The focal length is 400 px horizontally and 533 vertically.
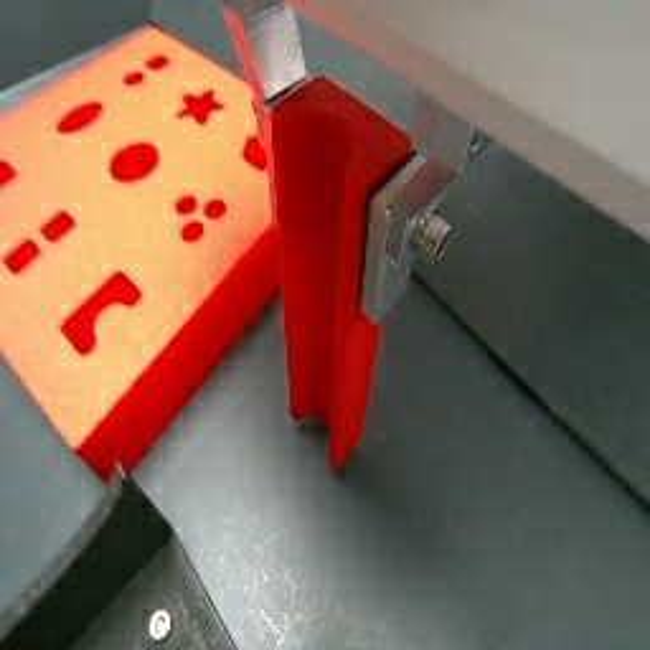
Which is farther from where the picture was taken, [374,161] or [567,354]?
[567,354]

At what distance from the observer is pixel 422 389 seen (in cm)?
26.3

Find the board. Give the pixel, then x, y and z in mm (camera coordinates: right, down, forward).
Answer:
[102,229], at (-140, -47, 257)

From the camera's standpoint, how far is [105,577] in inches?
7.29

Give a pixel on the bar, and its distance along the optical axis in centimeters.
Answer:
(326, 295), 17.3 centimeters

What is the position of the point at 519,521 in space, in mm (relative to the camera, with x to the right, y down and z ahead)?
(116, 85, 226)

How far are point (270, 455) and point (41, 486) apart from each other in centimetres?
13.6

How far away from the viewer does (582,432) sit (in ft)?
0.785

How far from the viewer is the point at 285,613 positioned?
206 mm

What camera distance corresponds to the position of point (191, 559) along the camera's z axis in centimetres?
21.7

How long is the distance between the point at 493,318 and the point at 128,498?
0.230 m

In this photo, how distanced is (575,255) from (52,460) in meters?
0.333

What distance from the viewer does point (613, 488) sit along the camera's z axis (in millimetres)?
234

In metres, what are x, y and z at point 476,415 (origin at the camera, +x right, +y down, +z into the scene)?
(0.103, 0.044, 0.255)

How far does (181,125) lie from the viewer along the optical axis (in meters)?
0.307

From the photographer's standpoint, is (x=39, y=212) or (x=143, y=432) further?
(x=39, y=212)

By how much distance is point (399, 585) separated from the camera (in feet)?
0.695

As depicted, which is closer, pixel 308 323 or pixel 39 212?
pixel 308 323

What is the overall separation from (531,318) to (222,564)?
0.718ft
